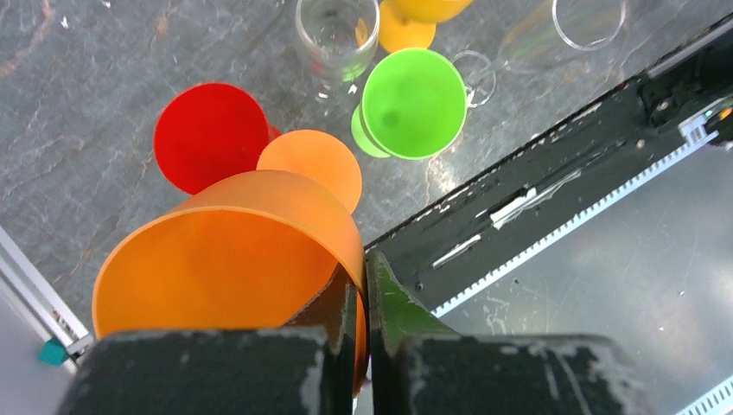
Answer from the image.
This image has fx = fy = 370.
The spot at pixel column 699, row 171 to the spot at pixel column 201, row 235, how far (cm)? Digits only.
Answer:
63.8
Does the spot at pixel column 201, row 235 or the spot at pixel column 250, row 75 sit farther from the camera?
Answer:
spot at pixel column 250, row 75
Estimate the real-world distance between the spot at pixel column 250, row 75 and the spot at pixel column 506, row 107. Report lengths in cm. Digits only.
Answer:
31.0
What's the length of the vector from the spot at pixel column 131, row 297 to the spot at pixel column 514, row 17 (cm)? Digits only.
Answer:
49.5
